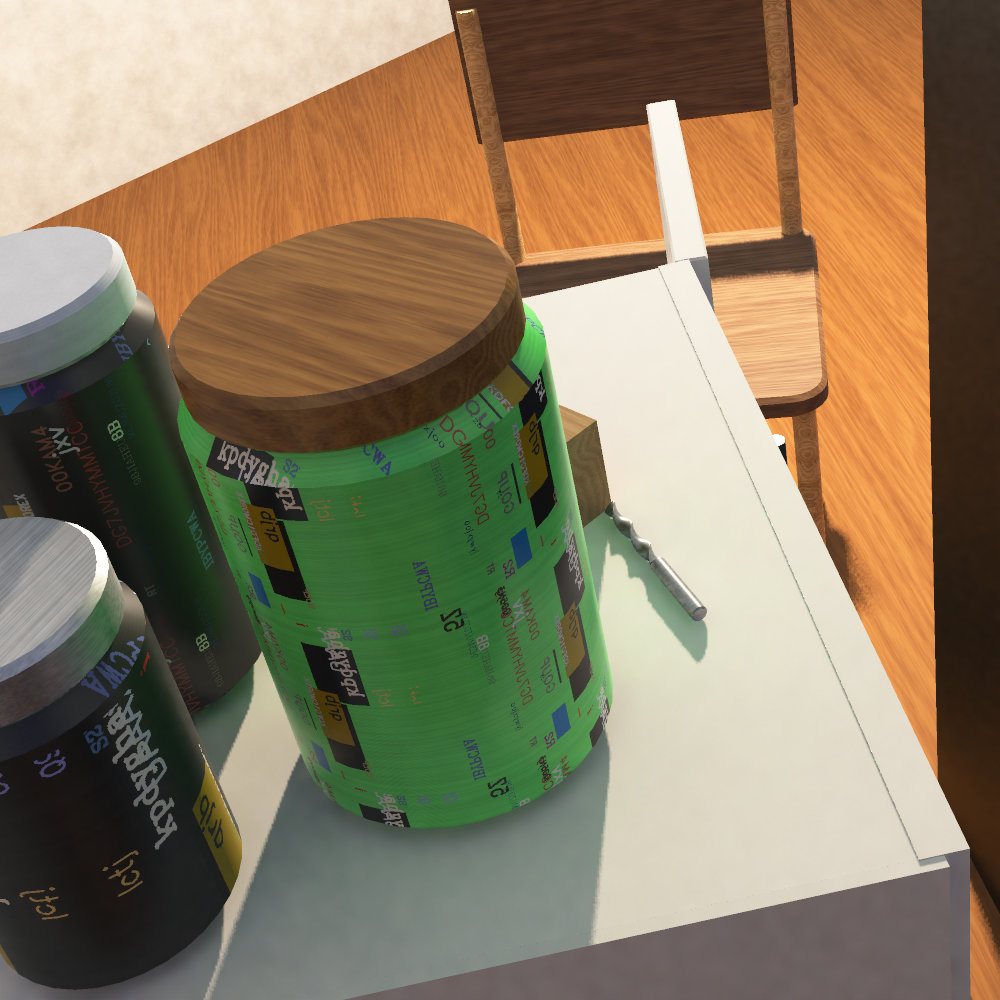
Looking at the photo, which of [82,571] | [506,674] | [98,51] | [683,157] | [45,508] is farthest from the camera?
[98,51]

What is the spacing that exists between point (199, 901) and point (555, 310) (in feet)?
0.985

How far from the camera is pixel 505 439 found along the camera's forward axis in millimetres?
340

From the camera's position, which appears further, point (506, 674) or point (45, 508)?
point (45, 508)

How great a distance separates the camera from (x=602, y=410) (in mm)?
543

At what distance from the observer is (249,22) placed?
3.844m

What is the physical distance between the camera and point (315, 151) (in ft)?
12.286

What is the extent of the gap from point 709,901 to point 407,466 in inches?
5.19

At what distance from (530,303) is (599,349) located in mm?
50

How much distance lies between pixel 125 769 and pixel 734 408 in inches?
10.32

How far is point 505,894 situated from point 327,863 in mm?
50

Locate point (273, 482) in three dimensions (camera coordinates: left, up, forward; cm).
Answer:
(4.9, 0.4, 33.3)

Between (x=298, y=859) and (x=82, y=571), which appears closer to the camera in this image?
(x=82, y=571)

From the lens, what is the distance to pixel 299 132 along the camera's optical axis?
385.9 centimetres

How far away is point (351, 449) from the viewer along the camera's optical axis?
0.329 meters

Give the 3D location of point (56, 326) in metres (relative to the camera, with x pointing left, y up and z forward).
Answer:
(0.109, 0.043, 0.376)

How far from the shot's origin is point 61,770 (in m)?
0.336

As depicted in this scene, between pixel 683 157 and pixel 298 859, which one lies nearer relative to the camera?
pixel 298 859

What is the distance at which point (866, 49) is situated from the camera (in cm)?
361.7

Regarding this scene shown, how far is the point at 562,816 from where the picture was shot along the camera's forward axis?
0.399m

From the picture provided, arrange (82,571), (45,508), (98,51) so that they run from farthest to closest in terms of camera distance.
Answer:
(98,51)
(45,508)
(82,571)

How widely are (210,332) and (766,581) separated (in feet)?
0.623

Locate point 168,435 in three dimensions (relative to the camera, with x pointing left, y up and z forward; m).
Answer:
(0.089, 0.017, 0.411)
